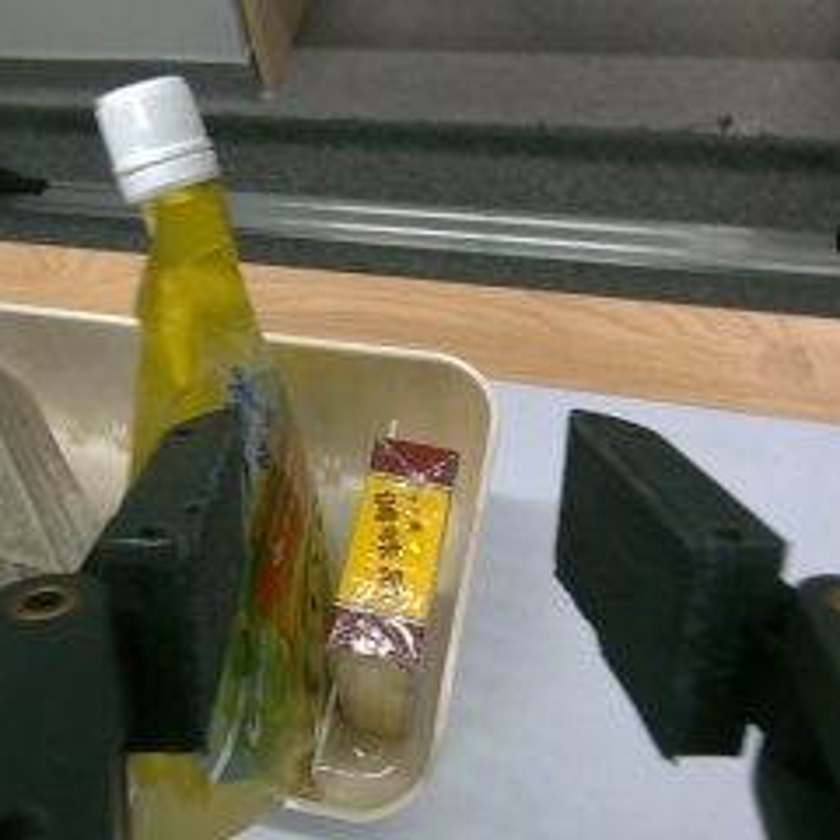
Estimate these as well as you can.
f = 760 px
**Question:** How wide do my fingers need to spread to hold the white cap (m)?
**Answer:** 0.019 metres.

